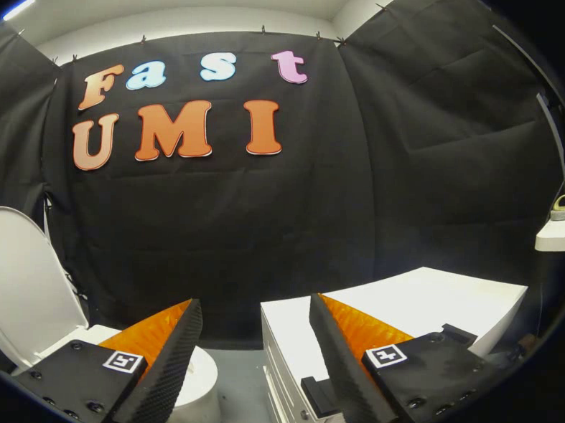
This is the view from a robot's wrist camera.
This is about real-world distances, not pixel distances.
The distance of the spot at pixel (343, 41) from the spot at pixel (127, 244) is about 203.0 cm.
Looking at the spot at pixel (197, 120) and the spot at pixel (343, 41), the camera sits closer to the spot at pixel (197, 120).
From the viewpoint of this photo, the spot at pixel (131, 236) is 103.5 cm away.
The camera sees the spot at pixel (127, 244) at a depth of 103.9 cm.
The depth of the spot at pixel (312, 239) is 120.4 cm.
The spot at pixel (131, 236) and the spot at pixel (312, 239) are 95.3 cm apart.
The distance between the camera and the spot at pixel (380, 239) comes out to 116.6 cm.
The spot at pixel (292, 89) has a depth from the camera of 112.6 cm.
